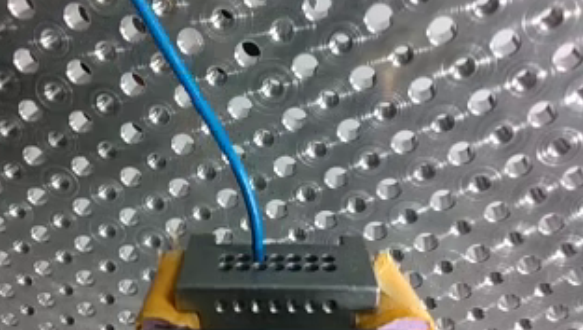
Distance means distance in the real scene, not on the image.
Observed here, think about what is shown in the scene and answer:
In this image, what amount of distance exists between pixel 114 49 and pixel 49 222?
0.293 feet

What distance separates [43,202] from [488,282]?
0.617 feet

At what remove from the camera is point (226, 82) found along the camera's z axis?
20.0cm

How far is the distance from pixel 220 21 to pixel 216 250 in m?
0.094

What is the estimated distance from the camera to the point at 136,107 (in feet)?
0.683

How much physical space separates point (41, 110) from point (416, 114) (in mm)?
140

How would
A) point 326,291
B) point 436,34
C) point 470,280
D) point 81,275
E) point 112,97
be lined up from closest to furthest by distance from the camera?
point 326,291 < point 436,34 < point 112,97 < point 470,280 < point 81,275

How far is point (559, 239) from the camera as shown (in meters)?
0.215

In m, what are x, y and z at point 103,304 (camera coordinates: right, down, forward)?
(-0.089, 0.066, 0.261)

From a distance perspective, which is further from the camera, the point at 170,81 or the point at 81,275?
the point at 81,275

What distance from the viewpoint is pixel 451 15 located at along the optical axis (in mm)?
180

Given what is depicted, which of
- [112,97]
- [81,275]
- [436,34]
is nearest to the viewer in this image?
[436,34]

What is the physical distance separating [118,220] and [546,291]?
17.8cm

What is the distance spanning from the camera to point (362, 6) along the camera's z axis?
0.182 meters

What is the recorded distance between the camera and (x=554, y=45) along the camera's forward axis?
0.594ft

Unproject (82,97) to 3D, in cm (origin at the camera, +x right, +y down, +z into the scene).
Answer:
(-7.8, -2.5, 20.9)

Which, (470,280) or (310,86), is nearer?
(310,86)

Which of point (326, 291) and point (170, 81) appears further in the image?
point (170, 81)

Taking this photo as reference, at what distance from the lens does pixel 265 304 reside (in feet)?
0.368

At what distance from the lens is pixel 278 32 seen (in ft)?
0.619

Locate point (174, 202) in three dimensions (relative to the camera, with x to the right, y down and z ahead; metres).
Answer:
(-0.048, 0.015, 0.227)

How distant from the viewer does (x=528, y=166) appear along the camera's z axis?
0.202 m

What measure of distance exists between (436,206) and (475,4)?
74mm
